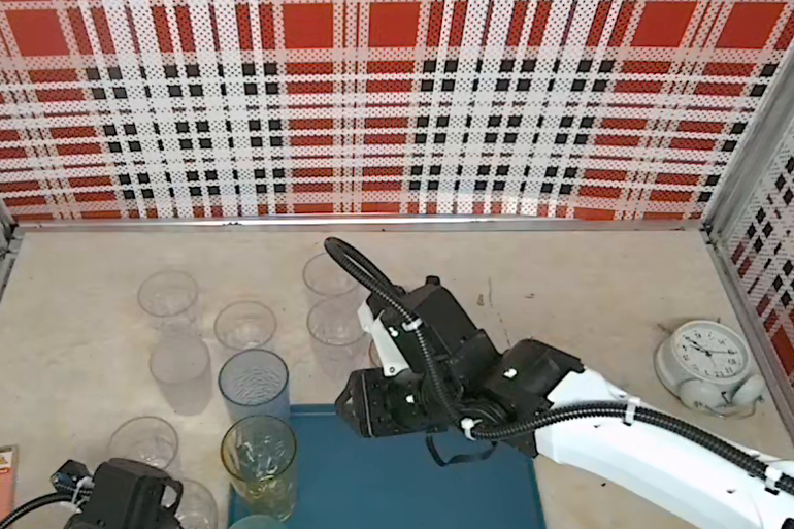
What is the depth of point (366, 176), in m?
1.239
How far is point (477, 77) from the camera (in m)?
1.084
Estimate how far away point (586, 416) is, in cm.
54.0
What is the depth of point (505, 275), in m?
1.166
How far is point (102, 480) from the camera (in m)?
0.651
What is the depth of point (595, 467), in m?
0.549
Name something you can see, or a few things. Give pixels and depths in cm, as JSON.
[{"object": "clear cup", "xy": [242, 325], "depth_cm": 108.1}, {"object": "blue textured plastic cup", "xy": [253, 381], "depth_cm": 94.2}, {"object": "clear cup middle row", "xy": [244, 325], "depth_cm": 108.2}]
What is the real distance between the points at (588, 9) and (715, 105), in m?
0.268
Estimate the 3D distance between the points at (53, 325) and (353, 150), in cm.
52.6
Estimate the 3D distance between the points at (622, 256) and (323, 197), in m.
0.489
